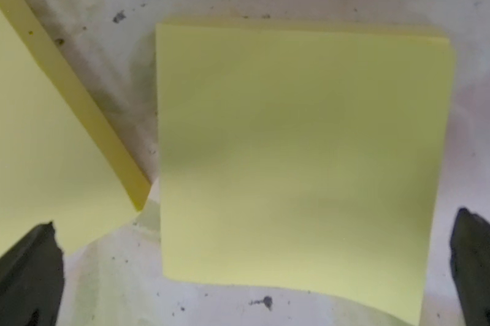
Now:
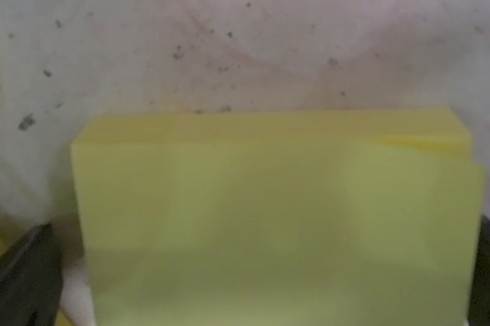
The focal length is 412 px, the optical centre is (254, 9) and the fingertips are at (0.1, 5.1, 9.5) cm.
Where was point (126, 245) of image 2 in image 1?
[189, 104]
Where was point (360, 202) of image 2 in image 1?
[363, 80]
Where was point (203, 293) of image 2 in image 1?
[245, 142]
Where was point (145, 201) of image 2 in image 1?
[206, 70]
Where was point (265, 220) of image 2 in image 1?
[293, 90]
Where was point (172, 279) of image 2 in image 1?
[223, 130]
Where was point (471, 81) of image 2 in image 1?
[455, 6]
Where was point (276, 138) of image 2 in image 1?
[304, 29]
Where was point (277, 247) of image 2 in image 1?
[300, 111]
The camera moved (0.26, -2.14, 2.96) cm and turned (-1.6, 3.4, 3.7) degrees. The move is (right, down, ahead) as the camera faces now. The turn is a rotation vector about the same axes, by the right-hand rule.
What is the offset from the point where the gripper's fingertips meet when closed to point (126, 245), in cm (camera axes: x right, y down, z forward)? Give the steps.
Same point in image 1: (189, 104)
Lens distortion: small
Corrected for the turn = (189, 104) rotated by (1.6, -3.4, -3.7) degrees = (170, 98)
Shift in y = 98 - 245 = -147 px
Pixels from centre = 98 - 9 = 89 px
Depth = (focal length * move down - pixels from centre * move ahead) / shift = (412 * (-2.14) - 89 * 2.96) / (-147) = (-881.68 - 263.44) / (-147) = -1145.12 / (-147) = 7.8 cm
Right of the camera: about -2.4 cm
Down from the camera: about 4.2 cm
Offset = (right, down, depth) - fingertips = (-2.4, 4.2, 7.8) - (0.1, 5.1, 9.5) = (-2.5, -0.9, -1.7) cm
Between the fingers? maybe
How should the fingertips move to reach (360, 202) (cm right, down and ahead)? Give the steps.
Same point in image 1: (363, 80)
Lens distortion: small
Corrected for the turn = (363, 80) rotated by (1.6, -3.4, -3.7) degrees = (341, 61)
Shift in y = 61 - 202 = -141 px
Pixels from centre = 61 - 9 = 52 px
Depth = (focal length * move down - pixels from centre * move ahead) / shift = (412 * (-2.14) - 52 * 2.96) / (-141) = (-881.68 - 153.92) / (-141) = -1035.6 / (-141) = 7.3 cm
Right of the camera: about 1.9 cm
Down from the camera: about 3.2 cm
Offset = (right, down, depth) - fingertips = (1.9, 3.2, 7.3) - (0.1, 5.1, 9.5) = (1.8, -1.9, -2.2) cm
Between the fingers? no
